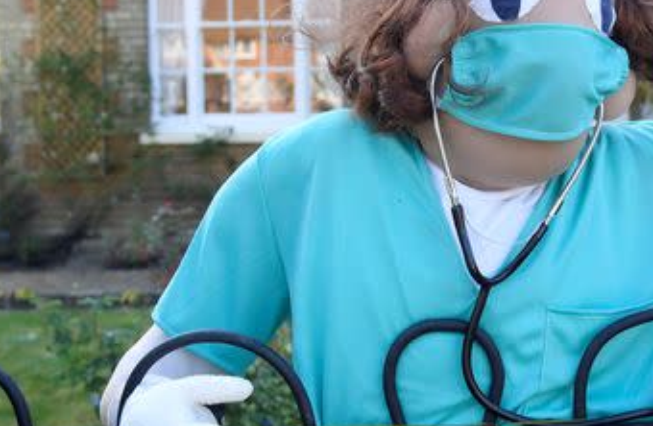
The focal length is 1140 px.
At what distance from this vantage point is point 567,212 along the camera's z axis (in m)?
1.66

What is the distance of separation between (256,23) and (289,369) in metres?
9.26

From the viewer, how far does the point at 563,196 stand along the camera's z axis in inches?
64.5

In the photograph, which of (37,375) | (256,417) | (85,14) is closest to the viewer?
(256,417)

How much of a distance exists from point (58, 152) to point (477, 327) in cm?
951

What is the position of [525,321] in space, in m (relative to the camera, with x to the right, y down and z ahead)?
(0.28, 0.15, 1.59)

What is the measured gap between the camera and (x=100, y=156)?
416 inches

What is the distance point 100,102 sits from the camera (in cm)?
1040

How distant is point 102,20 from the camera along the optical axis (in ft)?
34.4

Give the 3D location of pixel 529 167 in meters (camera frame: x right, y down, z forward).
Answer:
(0.30, -0.07, 1.66)

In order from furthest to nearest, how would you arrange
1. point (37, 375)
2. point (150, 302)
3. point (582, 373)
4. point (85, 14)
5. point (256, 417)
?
point (85, 14) → point (150, 302) → point (37, 375) → point (256, 417) → point (582, 373)

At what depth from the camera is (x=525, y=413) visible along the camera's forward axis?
62.4 inches

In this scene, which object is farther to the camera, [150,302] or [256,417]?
[150,302]

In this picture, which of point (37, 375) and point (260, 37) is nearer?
point (37, 375)

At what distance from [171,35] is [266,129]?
1.24 meters

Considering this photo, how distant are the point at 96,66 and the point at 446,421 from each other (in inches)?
365

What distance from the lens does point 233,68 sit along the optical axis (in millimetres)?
10698

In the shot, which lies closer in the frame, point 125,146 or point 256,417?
point 256,417

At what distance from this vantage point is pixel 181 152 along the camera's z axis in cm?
1055

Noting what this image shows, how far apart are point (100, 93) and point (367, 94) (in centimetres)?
895

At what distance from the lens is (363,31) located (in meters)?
1.77

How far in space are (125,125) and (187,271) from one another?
889 centimetres

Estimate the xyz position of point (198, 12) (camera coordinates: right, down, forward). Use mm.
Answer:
(-1141, -1822, 10569)
